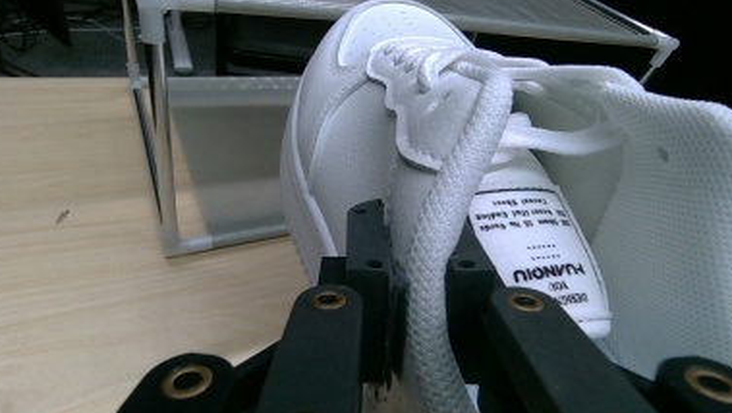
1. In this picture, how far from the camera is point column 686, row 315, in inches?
It's 3.4 inches away.
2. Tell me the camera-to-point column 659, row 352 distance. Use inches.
3.6 inches.
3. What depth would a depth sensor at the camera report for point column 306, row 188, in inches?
Maybe 5.9 inches.
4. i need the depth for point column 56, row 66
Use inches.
60.6 inches, roughly.
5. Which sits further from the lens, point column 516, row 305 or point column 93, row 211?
Point column 93, row 211 is more distant.
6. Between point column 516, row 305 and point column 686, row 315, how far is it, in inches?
About 1.8 inches.
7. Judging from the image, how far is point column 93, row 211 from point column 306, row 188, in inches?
Around 10.7 inches, point to point.
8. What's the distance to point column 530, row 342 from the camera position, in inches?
Roughly 2.4 inches.
